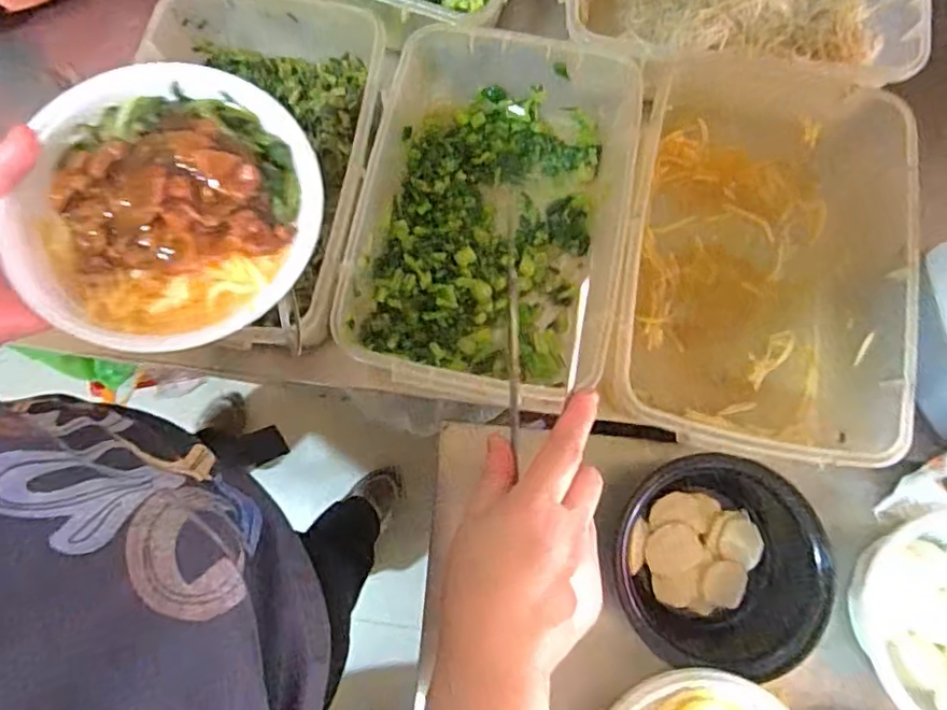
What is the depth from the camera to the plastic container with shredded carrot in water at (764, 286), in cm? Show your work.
Edge pixels: (764, 58), (764, 457)
Actual span across the line of sight ≈ 33.8 cm
Span in the image = 457 - 58 = 399 px
Focal length ≈ 630 px
Depth = focal length * actual span / span in the image = 630 * 33.8 / 399 = 53.4 cm
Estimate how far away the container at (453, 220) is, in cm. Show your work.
Edge pixels: (528, 34), (458, 403)
Actual span across the line of sight ≈ 32.9 cm
Span in the image = sqrt((528 - 458)^2 + (403 - 34)^2) = 376 px
Depth = focal length * actual span / span in the image = 630 * 32.9 / 376 = 55.1 cm
